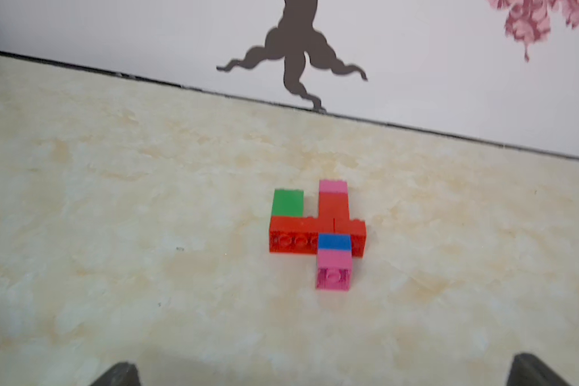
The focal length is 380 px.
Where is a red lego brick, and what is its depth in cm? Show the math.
Location: (295, 232)
Edge pixels: (269, 234), (317, 236)
Apparent span = √((317 − 269)² + (236 − 234)²) = 48 px
Real span ≈ 4.8 cm
Depth = focal length × real span ÷ apparent span = 380 × 4.8 ÷ 48 = 38.0 cm
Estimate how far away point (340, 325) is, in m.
0.33
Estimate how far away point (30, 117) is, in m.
0.54
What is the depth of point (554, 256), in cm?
41.3
